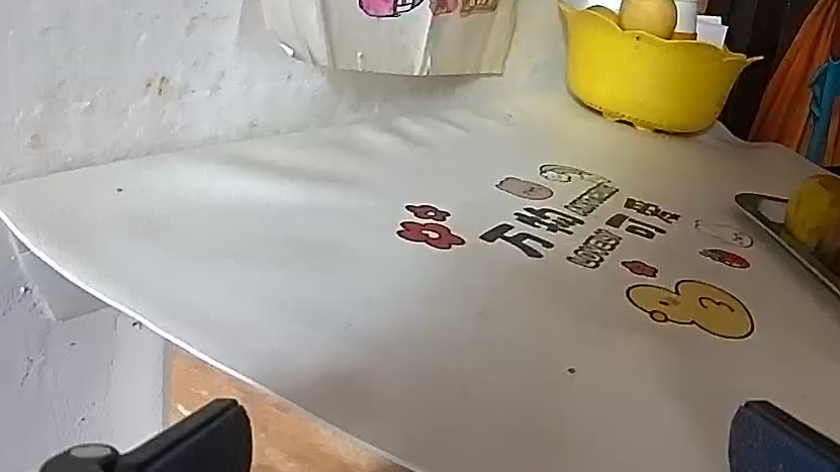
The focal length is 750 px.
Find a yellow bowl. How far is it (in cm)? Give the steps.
Position in the image: (637, 78)
Edge pixels: (567, 52), (723, 101)
Size in the image = sqrt((723 - 567)**2 + (101 - 52)**2) = 164 px
Physical size ~ 16.7 cm
Distance from the camera = focal length * physical size / size in the image = 750 * 16.7 / 164 = 76.4 cm
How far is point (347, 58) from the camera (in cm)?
45.0
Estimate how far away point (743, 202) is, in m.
0.51
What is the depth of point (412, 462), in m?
0.19
